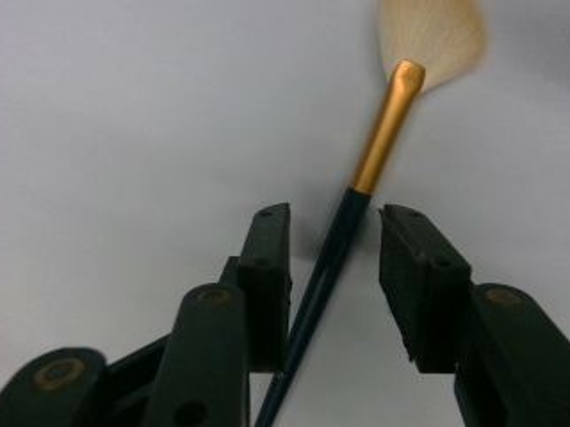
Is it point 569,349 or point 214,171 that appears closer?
point 569,349

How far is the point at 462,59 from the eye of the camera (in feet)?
0.313

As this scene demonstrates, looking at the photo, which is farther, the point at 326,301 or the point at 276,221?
the point at 326,301

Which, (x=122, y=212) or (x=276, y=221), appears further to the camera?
(x=122, y=212)

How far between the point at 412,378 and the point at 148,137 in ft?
0.354

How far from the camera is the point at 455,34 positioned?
93 mm

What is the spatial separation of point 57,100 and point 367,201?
0.092 m

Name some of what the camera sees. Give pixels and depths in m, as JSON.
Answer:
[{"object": "brush", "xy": [346, 233], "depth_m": 0.108}]

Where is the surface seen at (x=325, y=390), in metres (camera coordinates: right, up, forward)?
(0.013, -0.058, 0.125)

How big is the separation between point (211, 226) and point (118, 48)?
5.5 centimetres

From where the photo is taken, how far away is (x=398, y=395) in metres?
0.122

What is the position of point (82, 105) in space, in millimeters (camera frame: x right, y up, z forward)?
(-57, 30, 112)

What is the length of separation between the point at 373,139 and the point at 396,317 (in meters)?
0.045

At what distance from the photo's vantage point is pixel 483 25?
0.093 m

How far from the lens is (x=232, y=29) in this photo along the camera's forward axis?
0.332 ft

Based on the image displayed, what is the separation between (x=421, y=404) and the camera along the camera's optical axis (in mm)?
122

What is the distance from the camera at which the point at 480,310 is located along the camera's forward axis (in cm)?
6.2

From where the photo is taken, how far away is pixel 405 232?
79mm
